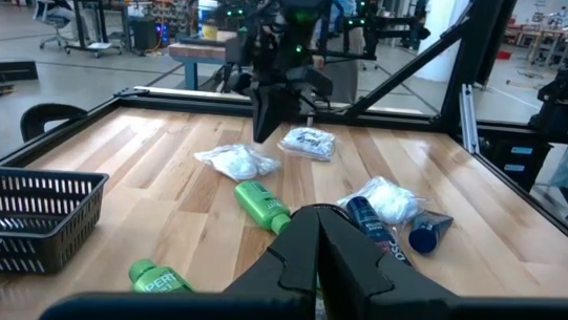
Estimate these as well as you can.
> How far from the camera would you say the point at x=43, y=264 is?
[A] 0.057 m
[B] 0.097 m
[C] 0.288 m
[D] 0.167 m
[C] 0.288 m
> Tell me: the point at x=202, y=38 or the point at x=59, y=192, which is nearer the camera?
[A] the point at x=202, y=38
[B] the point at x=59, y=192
[B] the point at x=59, y=192
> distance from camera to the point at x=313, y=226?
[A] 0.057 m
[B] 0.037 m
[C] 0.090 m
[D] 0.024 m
[C] 0.090 m
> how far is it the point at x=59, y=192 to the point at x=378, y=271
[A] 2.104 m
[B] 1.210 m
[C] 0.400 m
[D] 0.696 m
[C] 0.400 m
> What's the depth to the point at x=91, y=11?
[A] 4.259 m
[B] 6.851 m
[A] 4.259 m
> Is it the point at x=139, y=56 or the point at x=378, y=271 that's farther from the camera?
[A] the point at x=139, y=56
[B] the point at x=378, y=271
[A] the point at x=139, y=56
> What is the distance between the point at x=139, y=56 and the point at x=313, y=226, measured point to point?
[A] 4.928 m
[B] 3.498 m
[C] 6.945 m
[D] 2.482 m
[A] 4.928 m
